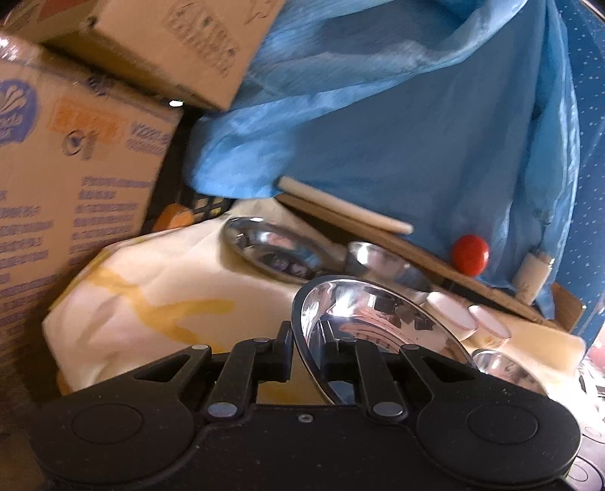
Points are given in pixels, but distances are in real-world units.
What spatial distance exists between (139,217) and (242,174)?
153 mm

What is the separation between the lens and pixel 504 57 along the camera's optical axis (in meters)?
0.309

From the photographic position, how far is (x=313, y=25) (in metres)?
0.223

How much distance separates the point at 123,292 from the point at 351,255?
0.825 feet

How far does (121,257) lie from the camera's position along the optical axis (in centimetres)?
16.5

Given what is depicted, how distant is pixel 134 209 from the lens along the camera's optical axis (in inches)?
8.34

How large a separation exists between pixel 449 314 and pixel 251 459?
38.2 centimetres

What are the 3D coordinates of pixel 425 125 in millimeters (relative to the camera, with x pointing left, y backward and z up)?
(-202, -406, 225)

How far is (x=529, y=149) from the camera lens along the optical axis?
1.102 feet

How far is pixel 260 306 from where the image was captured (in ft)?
0.773

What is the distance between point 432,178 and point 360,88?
8.41 inches

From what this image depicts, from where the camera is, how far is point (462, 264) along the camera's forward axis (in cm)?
41.3

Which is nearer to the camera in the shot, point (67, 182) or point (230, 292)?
point (67, 182)

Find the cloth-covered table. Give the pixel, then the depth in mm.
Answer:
(159, 287), 180 mm

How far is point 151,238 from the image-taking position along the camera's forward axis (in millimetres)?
205

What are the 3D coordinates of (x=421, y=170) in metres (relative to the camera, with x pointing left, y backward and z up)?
(-0.197, -0.435, 0.151)

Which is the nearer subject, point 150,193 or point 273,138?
point 150,193
